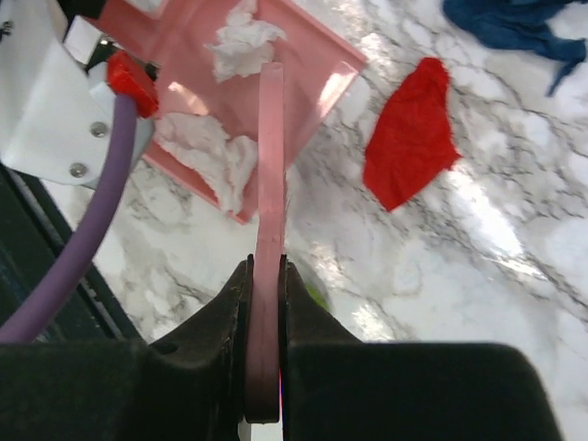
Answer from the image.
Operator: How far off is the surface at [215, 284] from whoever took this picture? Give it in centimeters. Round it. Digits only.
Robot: 33
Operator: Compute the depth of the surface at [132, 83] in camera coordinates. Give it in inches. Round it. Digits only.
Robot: 5
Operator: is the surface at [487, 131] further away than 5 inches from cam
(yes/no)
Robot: Yes
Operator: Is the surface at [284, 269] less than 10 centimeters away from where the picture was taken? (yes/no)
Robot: No
